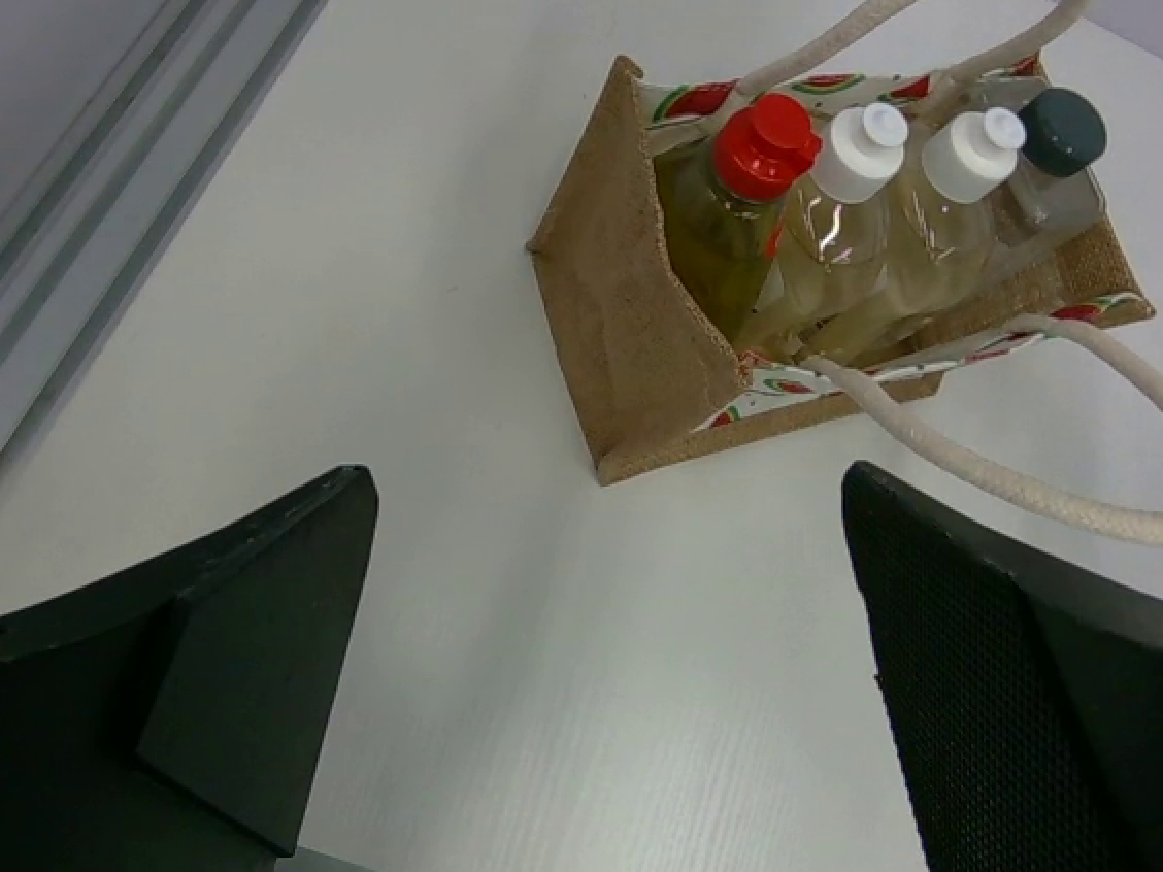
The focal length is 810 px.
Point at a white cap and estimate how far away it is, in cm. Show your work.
Pixel: (968, 157)
Edges: (952, 123), (999, 182)
Size in the image = sqrt((999 - 952)**2 + (182 - 123)**2) = 75 px
Real size ~ 2.9 cm
Distance from the camera = focal length * real size / size in the image = 810 * 2.9 / 75 = 31.3 cm
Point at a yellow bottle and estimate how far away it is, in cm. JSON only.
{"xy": [941, 236], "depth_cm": 32.5}
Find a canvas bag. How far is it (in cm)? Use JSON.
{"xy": [660, 390], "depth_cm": 33.1}
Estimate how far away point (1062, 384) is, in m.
0.512
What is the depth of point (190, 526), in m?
0.361
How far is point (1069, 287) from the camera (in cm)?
35.2
